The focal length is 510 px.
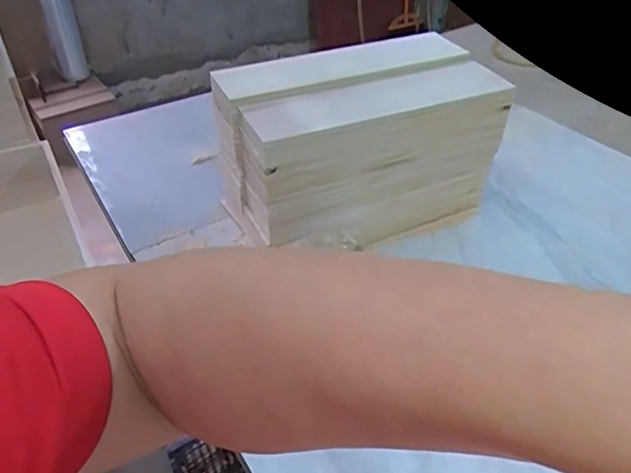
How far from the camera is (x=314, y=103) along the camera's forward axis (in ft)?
1.91

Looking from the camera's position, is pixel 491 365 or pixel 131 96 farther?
pixel 131 96

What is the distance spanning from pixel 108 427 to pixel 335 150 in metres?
0.43

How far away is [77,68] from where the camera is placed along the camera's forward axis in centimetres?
260.6

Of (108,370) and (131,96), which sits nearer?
(108,370)

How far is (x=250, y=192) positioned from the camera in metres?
0.67

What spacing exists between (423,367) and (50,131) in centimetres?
237.7

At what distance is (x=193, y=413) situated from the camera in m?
0.18

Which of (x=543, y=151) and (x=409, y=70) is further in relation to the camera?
(x=543, y=151)

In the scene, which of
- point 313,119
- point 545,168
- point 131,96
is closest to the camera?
point 313,119

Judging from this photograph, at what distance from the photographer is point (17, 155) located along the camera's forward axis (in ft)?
2.21

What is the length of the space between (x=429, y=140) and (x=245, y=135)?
0.757 ft

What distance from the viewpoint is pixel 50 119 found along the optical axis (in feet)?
6.82

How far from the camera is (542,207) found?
0.78 m

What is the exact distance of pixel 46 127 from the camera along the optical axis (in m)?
2.12

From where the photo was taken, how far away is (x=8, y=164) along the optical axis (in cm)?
68.3

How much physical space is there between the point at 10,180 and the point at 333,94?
0.47m

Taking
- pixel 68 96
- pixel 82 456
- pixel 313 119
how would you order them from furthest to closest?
pixel 68 96 > pixel 313 119 > pixel 82 456

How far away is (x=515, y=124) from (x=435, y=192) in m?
0.39

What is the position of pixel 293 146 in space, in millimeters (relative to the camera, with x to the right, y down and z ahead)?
(-23, -94, 535)

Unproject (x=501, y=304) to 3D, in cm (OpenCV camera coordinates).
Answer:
(4.5, 1.6, 12.2)

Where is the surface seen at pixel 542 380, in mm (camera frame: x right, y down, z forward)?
(49, 31, 110)

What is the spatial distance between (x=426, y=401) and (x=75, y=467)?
13.2 cm
